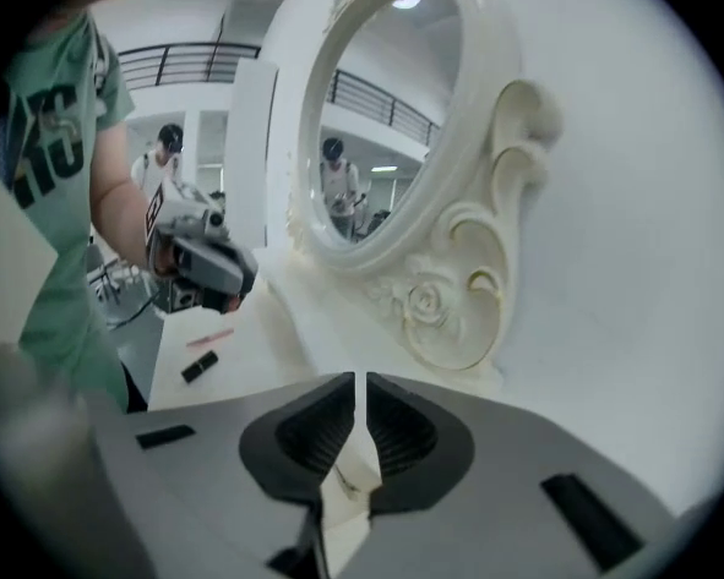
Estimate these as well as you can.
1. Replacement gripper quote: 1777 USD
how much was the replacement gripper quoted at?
The replacement gripper was quoted at 1777 USD.
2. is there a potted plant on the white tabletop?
No, there's no potted plant on it.
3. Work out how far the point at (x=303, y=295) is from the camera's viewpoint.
about 38.5 cm
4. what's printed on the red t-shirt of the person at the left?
the shirt is green, with dark lettering
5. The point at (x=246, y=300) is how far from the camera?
about 48.2 cm
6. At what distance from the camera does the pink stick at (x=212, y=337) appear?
about 33.4 cm
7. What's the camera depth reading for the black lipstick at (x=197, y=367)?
about 24.8 cm
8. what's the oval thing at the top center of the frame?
a mirror
